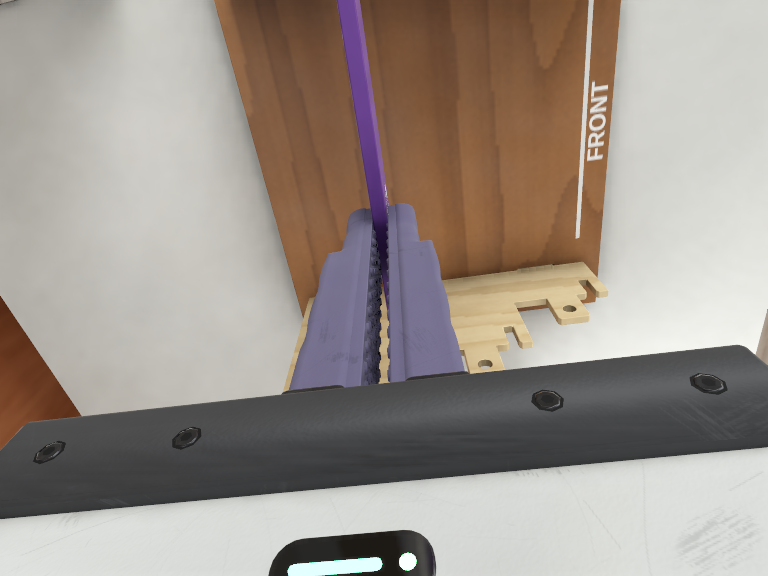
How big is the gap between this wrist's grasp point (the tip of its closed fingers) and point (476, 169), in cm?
17.0

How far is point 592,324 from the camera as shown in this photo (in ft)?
1.43

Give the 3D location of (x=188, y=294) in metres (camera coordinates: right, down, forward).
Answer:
(-0.180, 0.006, 0.421)

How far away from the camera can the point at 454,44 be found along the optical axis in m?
0.31

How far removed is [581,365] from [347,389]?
4.0cm

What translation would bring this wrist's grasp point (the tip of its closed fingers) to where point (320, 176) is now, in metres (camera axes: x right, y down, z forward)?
(-0.049, -0.060, 0.143)

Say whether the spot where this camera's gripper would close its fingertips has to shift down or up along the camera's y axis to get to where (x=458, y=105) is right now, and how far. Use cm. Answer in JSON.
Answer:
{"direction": "up", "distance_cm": 10.4}

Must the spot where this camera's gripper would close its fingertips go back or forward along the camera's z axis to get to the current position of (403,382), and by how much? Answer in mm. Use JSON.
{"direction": "back", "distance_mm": 127}

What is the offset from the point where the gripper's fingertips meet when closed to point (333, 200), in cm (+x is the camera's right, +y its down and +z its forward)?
(-4.0, -4.3, 15.2)

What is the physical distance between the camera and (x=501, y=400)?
0.07 meters

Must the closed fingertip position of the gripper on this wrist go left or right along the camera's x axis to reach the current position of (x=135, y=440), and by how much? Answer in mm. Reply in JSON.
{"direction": "left", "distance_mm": 42}

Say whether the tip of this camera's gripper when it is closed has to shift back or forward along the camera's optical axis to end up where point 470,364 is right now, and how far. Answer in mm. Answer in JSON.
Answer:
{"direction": "forward", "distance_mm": 84}

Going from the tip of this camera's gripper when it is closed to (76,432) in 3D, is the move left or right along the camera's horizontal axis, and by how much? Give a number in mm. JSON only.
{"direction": "left", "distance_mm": 54}

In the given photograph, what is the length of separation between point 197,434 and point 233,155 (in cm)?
32.4

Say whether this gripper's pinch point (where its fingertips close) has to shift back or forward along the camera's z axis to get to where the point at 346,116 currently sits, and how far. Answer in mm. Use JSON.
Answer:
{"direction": "forward", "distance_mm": 122}

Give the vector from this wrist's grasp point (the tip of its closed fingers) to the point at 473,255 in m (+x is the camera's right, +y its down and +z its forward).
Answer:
(0.075, -0.002, 0.175)

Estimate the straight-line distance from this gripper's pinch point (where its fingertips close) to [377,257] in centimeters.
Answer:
2.3

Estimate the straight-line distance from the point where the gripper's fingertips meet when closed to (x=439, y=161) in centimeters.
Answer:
16.0

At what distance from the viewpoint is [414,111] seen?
327mm

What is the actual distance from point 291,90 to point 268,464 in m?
0.30
